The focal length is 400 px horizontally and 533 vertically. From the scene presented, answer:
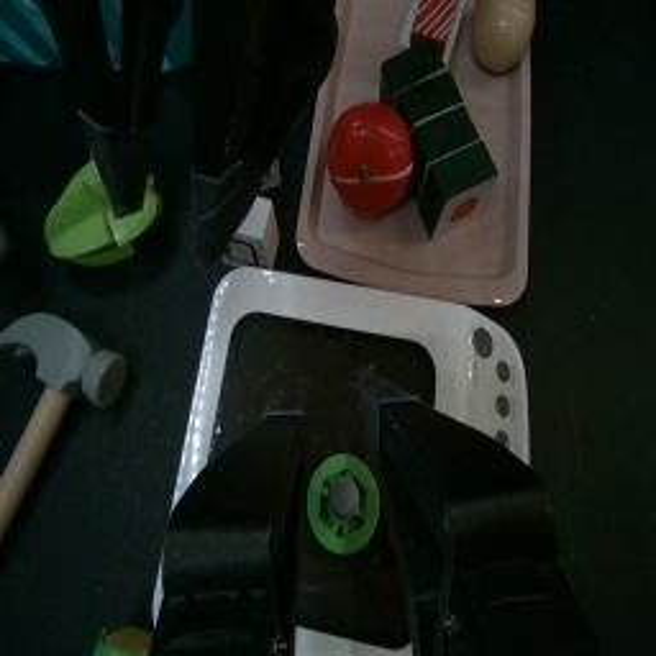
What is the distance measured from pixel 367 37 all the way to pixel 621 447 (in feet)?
0.85

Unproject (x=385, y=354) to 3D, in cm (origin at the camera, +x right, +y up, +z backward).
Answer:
(3.0, -1.0, -21.5)

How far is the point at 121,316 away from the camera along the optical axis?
0.25 m

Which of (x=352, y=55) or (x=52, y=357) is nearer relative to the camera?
(x=52, y=357)

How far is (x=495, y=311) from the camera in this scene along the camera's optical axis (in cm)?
23.9

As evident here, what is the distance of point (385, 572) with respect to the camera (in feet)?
0.62

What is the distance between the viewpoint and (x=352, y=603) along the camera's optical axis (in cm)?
18.6

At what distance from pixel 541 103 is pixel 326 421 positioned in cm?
22.6

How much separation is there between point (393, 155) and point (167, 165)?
154mm

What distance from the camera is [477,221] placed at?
254 millimetres

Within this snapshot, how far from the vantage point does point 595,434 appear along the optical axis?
0.731 feet

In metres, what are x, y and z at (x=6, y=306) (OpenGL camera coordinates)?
(-0.204, 0.012, -0.251)

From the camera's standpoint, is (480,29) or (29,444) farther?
(480,29)

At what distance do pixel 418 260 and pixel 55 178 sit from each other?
251 millimetres

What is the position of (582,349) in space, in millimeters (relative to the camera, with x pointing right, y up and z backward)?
(149, -8, -234)

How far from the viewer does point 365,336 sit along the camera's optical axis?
8.55 inches

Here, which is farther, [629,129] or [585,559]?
[629,129]

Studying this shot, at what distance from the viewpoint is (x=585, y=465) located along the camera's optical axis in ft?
0.72

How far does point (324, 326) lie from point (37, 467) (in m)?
0.17

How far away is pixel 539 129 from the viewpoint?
0.895 feet

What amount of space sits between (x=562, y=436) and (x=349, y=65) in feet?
0.75
